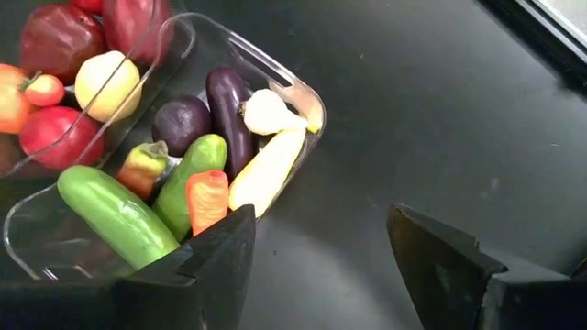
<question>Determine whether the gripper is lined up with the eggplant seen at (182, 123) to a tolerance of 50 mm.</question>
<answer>No.</answer>
